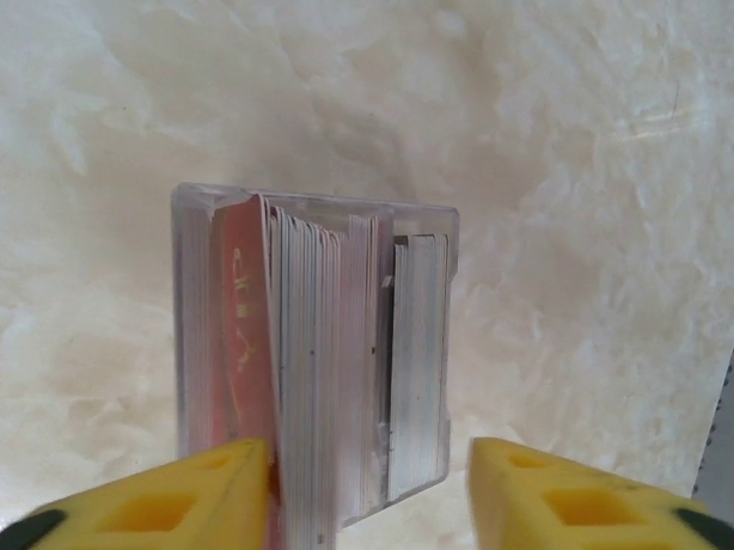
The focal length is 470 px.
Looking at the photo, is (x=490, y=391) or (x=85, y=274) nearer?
(x=85, y=274)

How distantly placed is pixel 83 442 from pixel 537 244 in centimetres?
22.8

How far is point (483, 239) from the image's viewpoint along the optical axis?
24.0cm

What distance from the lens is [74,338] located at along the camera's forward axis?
154 millimetres

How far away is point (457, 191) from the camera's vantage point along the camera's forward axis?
0.751 feet

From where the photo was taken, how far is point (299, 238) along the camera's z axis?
106mm

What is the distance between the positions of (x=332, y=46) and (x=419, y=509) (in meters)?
0.22

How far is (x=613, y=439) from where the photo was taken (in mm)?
312

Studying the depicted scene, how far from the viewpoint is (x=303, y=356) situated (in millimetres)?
104

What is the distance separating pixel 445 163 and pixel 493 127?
0.119 feet

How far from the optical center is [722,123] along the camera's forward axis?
35.0 centimetres

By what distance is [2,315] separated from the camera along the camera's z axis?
144 mm

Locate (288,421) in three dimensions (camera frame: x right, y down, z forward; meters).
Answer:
(-0.017, 0.032, 0.101)

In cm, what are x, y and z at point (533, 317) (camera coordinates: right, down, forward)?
(9.3, 2.4, 26.2)

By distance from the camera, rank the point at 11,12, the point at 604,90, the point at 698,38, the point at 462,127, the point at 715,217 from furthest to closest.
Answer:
the point at 715,217
the point at 698,38
the point at 604,90
the point at 462,127
the point at 11,12

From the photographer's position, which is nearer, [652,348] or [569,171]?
[569,171]

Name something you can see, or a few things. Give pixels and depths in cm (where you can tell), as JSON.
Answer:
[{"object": "clear box", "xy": [421, 224]}, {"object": "red card", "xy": [242, 349], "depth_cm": 10.5}]

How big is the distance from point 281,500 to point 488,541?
0.05 meters
